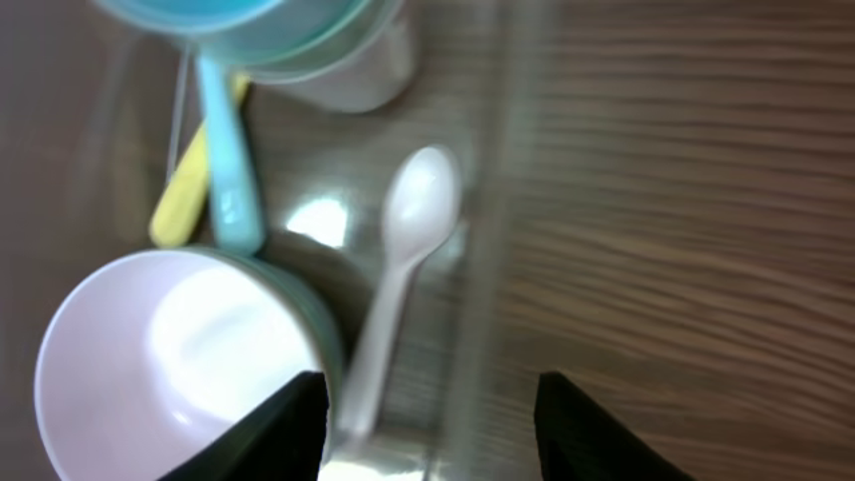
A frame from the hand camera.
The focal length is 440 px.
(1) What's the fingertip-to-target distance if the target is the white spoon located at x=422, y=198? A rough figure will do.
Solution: around 5 inches
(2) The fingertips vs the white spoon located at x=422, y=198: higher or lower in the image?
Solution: lower
